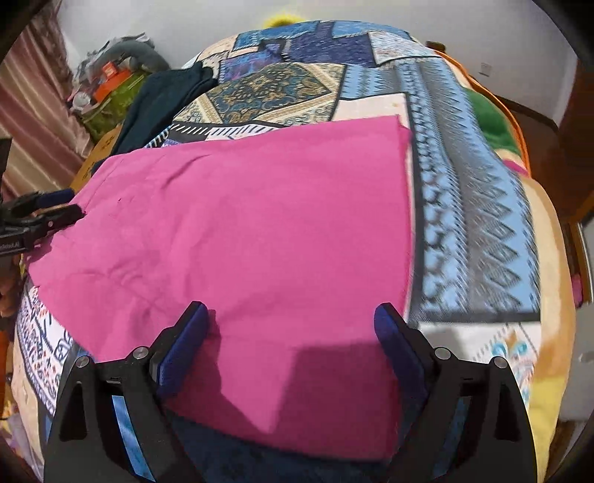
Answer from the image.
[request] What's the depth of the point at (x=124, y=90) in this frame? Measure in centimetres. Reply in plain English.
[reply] The point at (x=124, y=90) sits 93.8 cm from the camera.
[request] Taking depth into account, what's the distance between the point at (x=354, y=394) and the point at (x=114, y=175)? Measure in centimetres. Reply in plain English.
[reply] The point at (x=354, y=394) and the point at (x=114, y=175) sit about 28.7 cm from each other.
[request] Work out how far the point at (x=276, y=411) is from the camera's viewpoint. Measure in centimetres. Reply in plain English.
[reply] The point at (x=276, y=411) sits 8.5 cm from the camera.
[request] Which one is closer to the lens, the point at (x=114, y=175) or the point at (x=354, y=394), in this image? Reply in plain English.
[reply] Of the two, the point at (x=114, y=175) and the point at (x=354, y=394), the one nearest the camera is the point at (x=354, y=394).
